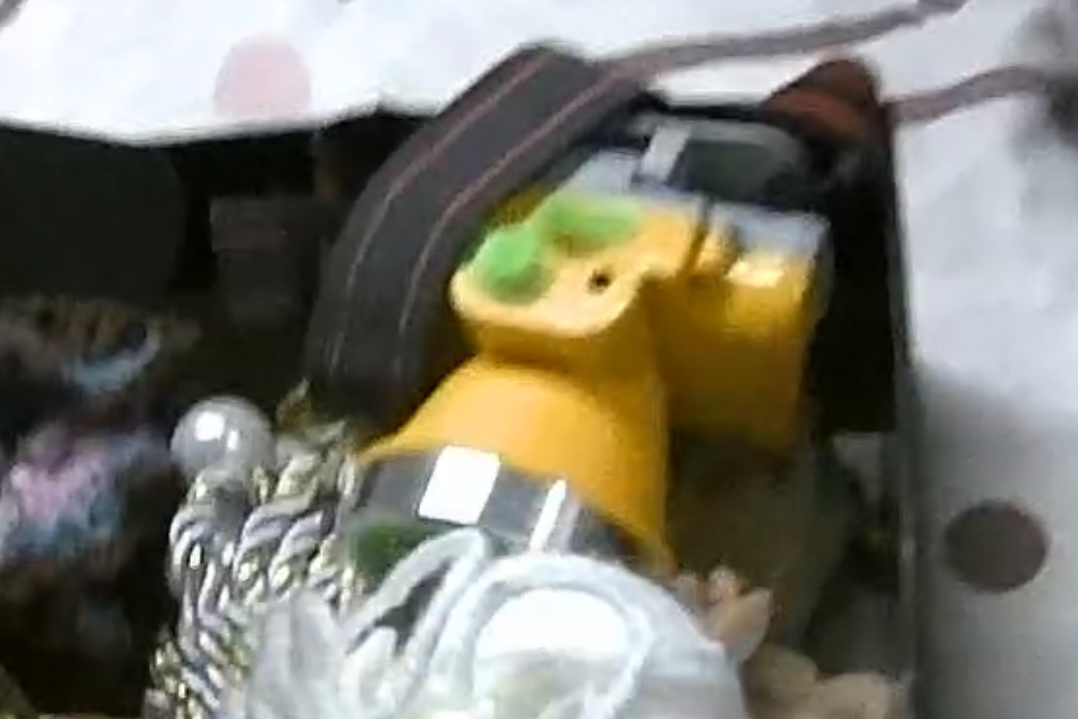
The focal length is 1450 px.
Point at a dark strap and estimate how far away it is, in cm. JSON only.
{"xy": [540, 109], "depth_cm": 21.6}
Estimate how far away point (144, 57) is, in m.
0.39
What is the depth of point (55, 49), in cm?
40.6
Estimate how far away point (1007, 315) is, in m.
0.29
